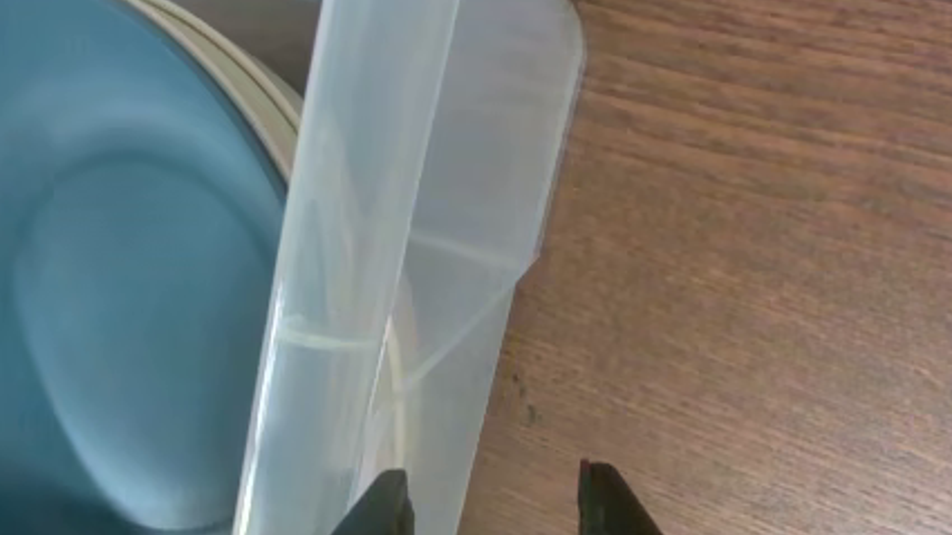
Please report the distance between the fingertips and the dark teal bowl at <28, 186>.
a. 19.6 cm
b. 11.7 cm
a.

